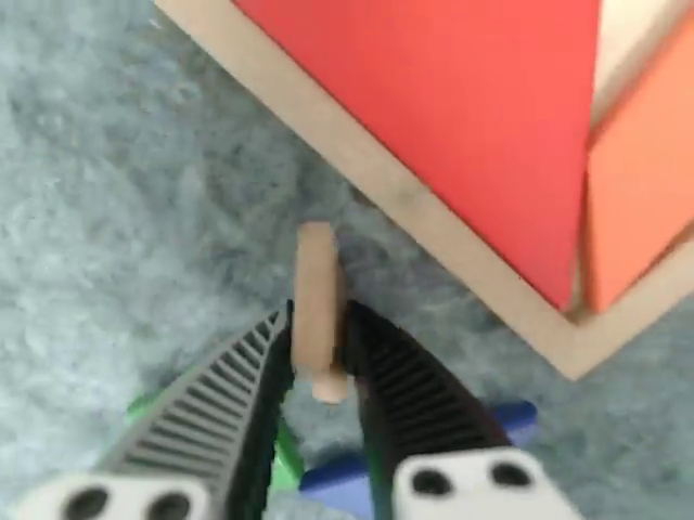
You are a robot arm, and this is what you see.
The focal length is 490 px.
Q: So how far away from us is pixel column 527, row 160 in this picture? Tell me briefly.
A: Along the camera's viewing axis, pixel column 527, row 160 is 3.7 in out.
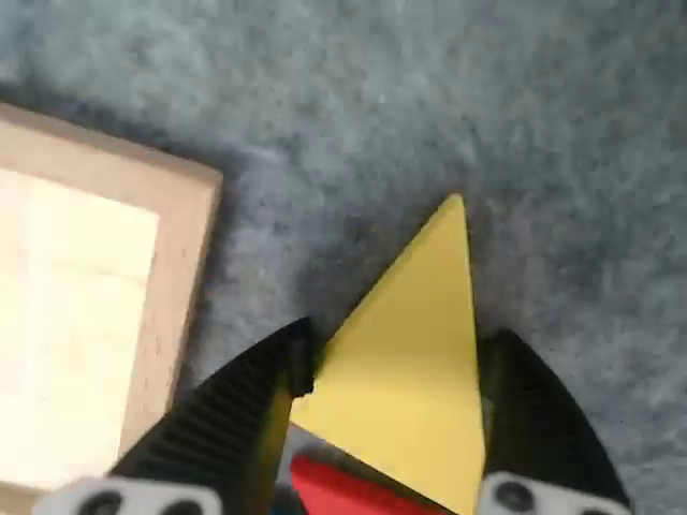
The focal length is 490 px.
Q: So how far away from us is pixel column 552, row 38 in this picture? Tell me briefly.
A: Along the camera's viewing axis, pixel column 552, row 38 is 3.3 in out.
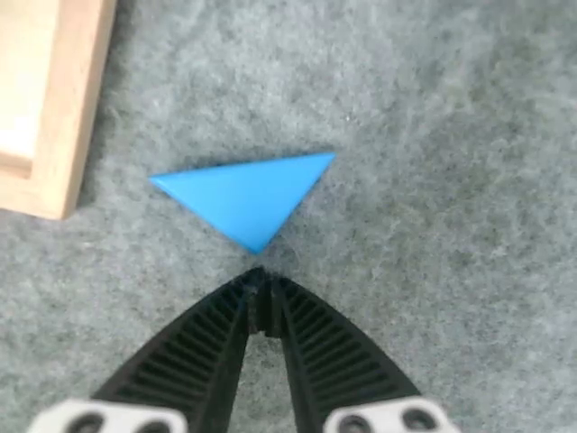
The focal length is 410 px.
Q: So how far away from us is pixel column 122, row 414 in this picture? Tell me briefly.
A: Along the camera's viewing axis, pixel column 122, row 414 is 2.8 in out.
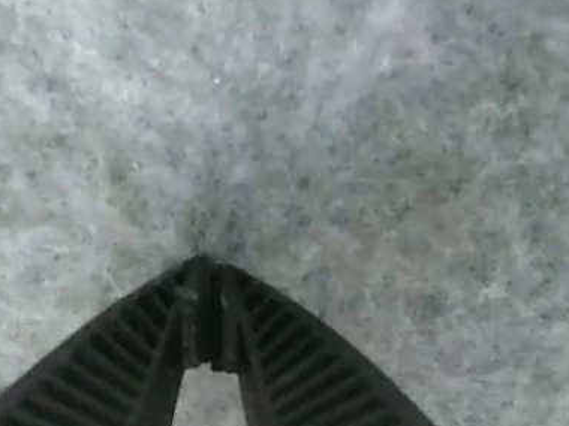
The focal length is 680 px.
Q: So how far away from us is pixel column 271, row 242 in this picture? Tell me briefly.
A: Along the camera's viewing axis, pixel column 271, row 242 is 4.6 in out.
